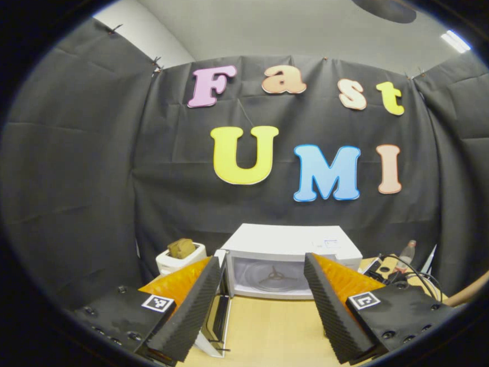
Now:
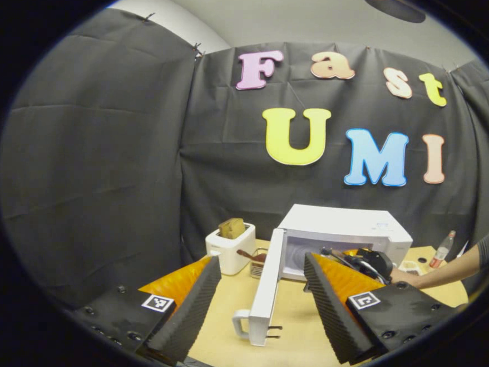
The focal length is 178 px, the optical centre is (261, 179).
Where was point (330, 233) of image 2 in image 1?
[271, 253]
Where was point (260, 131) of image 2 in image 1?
[208, 151]
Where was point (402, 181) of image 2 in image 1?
[355, 194]
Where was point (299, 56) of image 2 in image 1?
[252, 71]
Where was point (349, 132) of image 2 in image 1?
[297, 149]
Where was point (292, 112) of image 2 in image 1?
[239, 131]
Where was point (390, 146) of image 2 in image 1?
[340, 160]
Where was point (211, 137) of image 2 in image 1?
[161, 156]
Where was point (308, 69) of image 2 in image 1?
[259, 85]
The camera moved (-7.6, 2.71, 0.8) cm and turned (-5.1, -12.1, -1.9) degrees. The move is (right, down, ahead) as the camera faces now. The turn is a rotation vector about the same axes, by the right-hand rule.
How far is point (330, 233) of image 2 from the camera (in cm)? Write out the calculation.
In image 1: (271, 253)
Lens distortion: too large to triangulate
Depth by eye ≈ 46.4 cm
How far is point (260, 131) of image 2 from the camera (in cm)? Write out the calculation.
In image 1: (208, 151)
Lens distortion: too large to triangulate
Depth by eye ≈ 90.0 cm
